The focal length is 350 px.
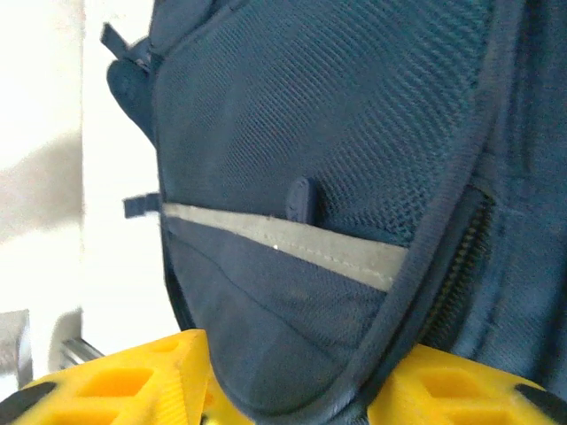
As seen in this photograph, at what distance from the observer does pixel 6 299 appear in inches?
20.39

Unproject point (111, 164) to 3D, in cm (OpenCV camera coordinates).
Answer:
(-22.9, -6.8, 46.1)

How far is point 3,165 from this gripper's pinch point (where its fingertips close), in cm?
57.7

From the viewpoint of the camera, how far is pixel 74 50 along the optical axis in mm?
549

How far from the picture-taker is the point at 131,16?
1.363ft

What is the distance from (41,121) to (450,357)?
2.064ft

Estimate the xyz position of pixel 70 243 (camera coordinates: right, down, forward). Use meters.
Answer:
(-0.356, 0.048, 0.579)

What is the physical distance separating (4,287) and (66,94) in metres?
0.31

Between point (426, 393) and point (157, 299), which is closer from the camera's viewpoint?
point (426, 393)

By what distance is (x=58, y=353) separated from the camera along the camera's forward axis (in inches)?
23.06

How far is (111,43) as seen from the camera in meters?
0.44

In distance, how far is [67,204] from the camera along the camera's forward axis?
0.57 m

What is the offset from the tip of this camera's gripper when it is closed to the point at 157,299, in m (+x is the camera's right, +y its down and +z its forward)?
(-0.149, 0.063, 0.316)

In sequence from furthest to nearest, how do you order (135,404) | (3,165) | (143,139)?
(3,165)
(143,139)
(135,404)

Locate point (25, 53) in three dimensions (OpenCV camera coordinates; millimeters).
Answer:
(-373, -234, 500)

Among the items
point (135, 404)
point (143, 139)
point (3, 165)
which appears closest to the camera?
point (135, 404)

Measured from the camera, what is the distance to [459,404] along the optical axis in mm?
59

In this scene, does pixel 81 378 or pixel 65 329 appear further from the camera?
pixel 65 329

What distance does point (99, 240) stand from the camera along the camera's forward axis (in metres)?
0.49

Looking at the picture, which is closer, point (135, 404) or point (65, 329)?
point (135, 404)

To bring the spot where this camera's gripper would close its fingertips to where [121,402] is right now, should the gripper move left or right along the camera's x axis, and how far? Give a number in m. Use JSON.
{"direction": "left", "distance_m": 0.028}

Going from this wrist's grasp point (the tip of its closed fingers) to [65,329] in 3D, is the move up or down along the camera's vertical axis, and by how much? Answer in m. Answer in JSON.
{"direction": "down", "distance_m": 0.160}

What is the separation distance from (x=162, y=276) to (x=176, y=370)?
35.4cm

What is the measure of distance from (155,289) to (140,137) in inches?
7.13

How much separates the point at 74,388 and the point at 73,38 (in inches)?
25.41

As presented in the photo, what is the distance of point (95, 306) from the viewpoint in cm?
51.0

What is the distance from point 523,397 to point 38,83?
0.65 meters
